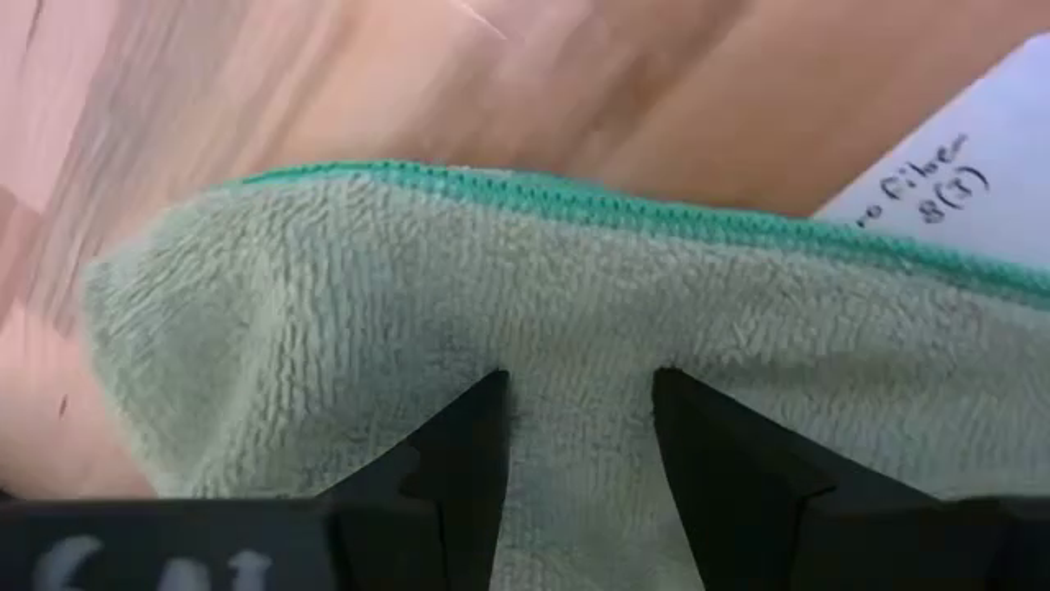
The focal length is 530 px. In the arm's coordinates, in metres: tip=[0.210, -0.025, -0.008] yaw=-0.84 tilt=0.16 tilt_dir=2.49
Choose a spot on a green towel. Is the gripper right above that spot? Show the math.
Green towel: at (578, 394)
Going straight down, the gripper lands at: (579, 391)
Error right in the picture ≈ -0.001 m
Error up in the picture ≈ -0.001 m
Picture right, in the arm's axes = (cos(yaw), sin(yaw)) = (cos(-0.84), sin(-0.84)) = (0.667, -0.745)
Picture up, in the arm's axes = (-sin(yaw), cos(yaw)) = (0.745, 0.667)
Move = error right · picture right + error up · picture up = -0.001 · (0.667, -0.745) + (-0.001) · (0.745, 0.667) = (-0.001, 0.000) m
Target = tip + move = (0.210, -0.025) + (-0.001, 0.000) = (0.209, -0.025) m
Length of the move = √((-0.001)² + 0.000²) = 0.001 m
Lined up (within 0.02 m)? 0.001 < 0.02, so yes
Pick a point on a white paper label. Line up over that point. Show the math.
White paper label: at (962, 173)
Going straight down, the gripper lands at: (579, 391)
Error right in the picture ≈ 0.062 m
Error up in the picture ≈ 0.045 m
Picture right, in the arm's axes = (cos(yaw), sin(yaw)) = (cos(-0.84), sin(-0.84)) = (0.667, -0.745)
Picture up, in the arm's axes = (-sin(yaw), cos(yaw)) = (0.745, 0.667)
Move = error right · picture right + error up · picture up = 0.062 · (0.667, -0.745) + 0.045 · (0.745, 0.667) = (0.075, -0.016) m
Target = tip + move = (0.210, -0.025) + (0.075, -0.016) = (0.285, -0.041) m
Length of the move = √(0.075² + (-0.016)²) = 0.077 m
Lined up before the move (within 0.02 m)? 0.077 ≥ 0.02, so no
